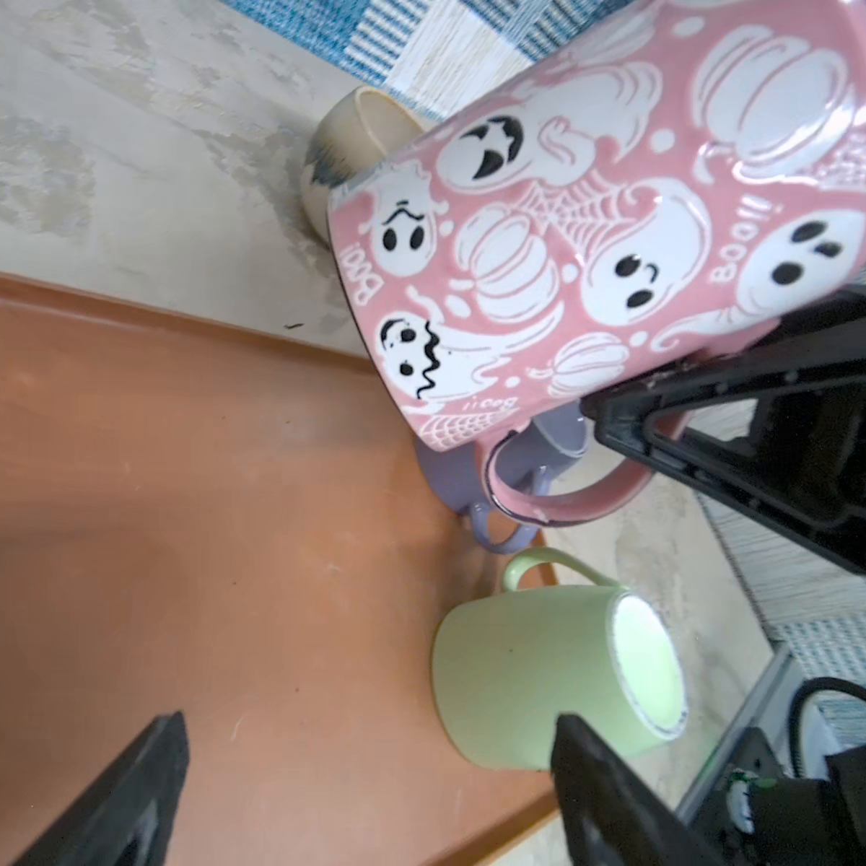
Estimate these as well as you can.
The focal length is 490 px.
Towing the pink ghost-print mug at <659, 190> and the green mug at <535, 654> away from the lens together, is the green mug at <535, 654> the trailing one?
no
Would a student be correct in claiming the camera is closer to the pink ghost-print mug at <659, 190> than to the green mug at <535, 654>?
yes
